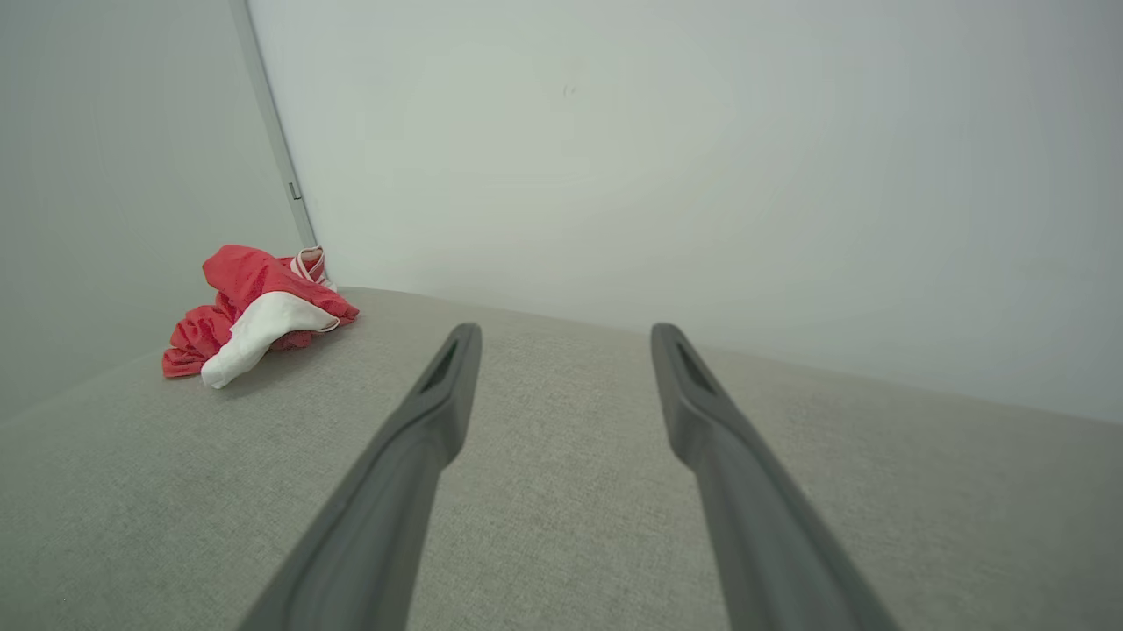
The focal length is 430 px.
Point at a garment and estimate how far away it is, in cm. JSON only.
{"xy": [251, 277], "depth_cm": 42.8}
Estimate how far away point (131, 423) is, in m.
0.348
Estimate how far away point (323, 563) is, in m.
0.057
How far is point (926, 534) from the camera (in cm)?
22.2
